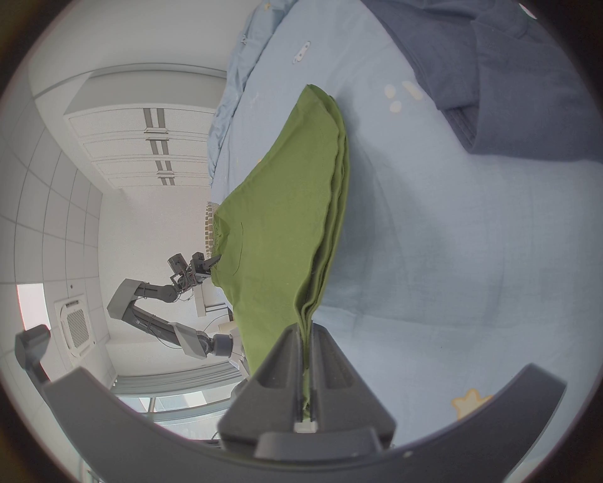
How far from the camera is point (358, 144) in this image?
0.126 m

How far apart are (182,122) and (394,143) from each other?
1741mm

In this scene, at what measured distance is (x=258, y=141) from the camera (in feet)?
1.076

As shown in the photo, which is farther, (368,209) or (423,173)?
(368,209)

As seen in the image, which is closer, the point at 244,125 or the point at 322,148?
the point at 322,148

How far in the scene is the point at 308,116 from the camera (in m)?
0.144

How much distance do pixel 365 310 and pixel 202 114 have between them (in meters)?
1.695

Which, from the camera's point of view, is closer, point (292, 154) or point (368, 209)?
point (368, 209)

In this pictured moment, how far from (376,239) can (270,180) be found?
0.157m

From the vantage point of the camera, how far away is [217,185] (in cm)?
90.2

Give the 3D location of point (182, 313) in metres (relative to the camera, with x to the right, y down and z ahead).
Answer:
(-2.433, 1.464, 2.718)

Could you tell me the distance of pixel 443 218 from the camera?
80mm

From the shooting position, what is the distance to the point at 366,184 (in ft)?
0.413

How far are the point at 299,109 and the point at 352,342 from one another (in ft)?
0.824

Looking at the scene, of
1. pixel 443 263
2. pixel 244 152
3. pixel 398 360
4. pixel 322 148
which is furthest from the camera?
pixel 244 152

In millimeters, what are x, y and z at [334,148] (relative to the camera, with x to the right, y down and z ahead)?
(29, -81, 127)

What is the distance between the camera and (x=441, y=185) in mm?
79

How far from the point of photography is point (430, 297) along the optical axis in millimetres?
88

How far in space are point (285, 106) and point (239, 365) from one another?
70.4cm

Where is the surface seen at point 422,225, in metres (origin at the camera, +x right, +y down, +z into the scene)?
(0.080, -0.011, 0.092)

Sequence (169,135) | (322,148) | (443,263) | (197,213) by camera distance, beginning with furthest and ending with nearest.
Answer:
(197,213), (169,135), (322,148), (443,263)

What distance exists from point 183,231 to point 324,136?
3.259 meters

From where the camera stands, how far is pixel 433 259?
8.7 centimetres
